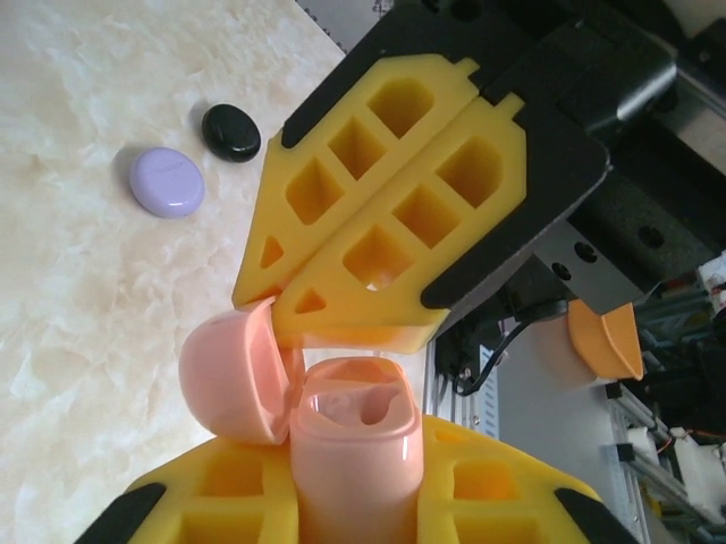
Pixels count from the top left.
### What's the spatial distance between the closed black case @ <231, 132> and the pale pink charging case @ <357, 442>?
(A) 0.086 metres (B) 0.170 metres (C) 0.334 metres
(C)

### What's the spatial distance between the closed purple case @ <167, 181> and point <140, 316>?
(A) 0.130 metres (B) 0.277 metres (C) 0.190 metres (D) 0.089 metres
(D)

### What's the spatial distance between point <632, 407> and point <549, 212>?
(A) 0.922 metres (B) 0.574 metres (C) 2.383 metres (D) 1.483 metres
(A)

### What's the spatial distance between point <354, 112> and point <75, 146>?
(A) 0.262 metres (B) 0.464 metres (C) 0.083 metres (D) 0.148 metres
(A)

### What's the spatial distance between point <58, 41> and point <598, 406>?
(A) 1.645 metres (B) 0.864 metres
(B)

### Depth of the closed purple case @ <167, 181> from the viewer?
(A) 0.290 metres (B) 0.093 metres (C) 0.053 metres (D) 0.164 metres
(A)

